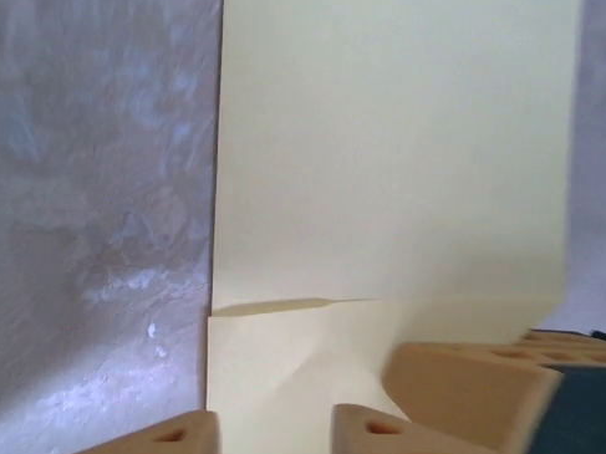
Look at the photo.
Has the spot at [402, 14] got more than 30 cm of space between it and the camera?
No
